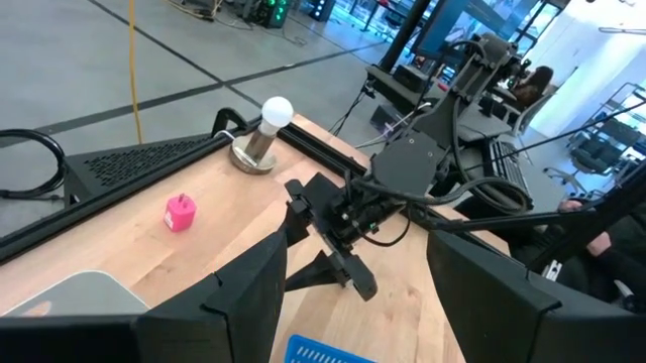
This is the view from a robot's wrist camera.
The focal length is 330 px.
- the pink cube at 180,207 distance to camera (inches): 18.2
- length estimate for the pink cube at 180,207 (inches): 2.1
